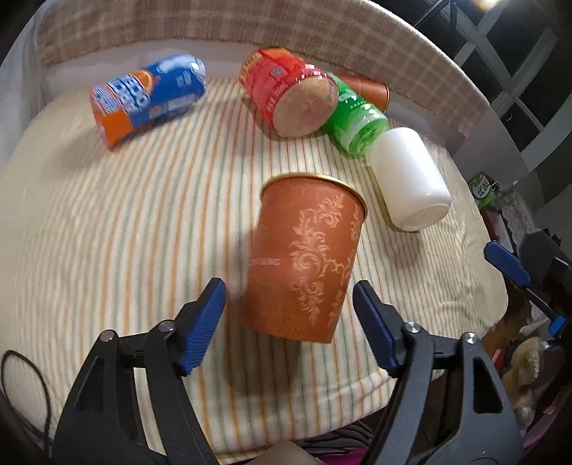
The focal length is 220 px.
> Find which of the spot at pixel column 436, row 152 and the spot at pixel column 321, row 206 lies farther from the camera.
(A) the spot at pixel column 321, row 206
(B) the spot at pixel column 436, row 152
B
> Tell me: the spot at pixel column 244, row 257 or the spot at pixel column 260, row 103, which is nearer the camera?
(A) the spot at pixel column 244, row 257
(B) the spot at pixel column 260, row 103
A
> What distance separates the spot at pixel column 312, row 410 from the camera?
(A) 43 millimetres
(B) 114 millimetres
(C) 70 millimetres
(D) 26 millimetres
B
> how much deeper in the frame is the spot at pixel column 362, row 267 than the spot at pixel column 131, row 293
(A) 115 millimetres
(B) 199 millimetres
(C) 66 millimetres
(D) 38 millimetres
C
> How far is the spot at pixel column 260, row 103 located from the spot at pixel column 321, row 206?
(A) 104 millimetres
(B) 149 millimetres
B
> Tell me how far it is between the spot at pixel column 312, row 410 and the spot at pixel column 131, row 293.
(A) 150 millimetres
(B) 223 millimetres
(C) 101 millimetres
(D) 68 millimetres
A
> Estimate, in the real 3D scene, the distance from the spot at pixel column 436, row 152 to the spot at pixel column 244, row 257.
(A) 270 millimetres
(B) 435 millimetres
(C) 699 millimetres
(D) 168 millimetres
B
